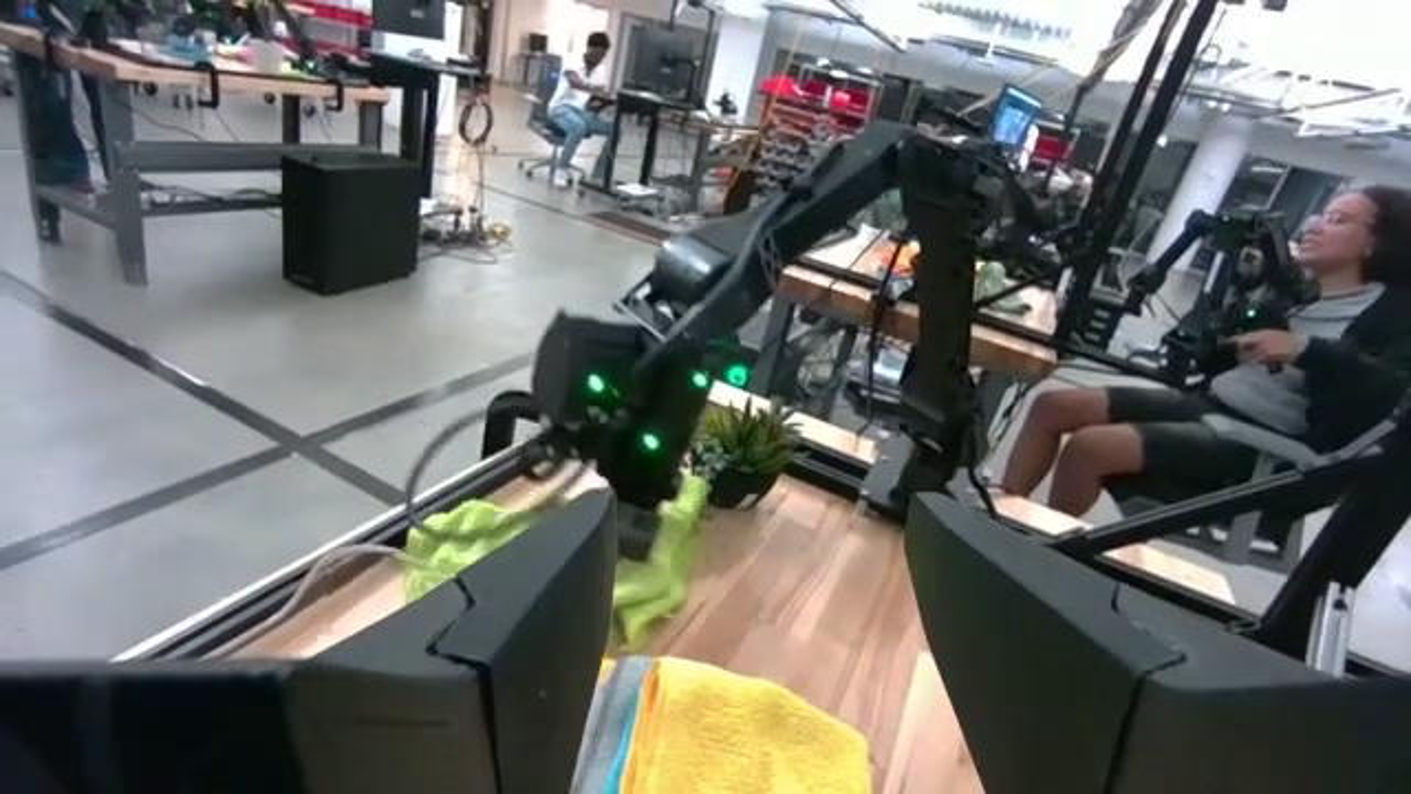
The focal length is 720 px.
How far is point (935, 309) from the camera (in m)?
0.66
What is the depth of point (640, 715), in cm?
40.2
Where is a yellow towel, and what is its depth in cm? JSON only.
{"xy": [733, 737], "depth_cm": 40.2}
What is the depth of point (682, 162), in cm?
563.5
